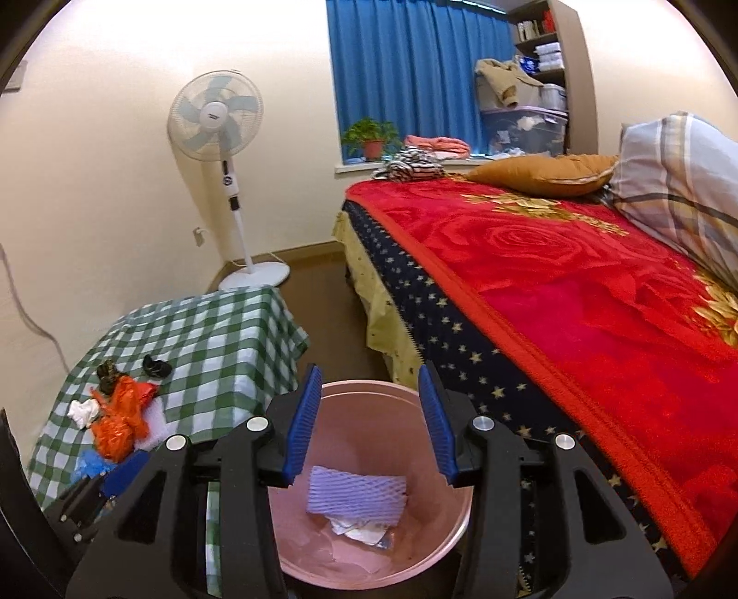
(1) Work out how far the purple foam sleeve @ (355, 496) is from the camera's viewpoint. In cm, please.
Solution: 37.3 cm.
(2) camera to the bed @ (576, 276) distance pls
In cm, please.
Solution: 23.9 cm.
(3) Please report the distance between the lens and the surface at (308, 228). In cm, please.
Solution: 157.1 cm.
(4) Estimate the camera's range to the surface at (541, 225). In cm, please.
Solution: 39.3 cm.
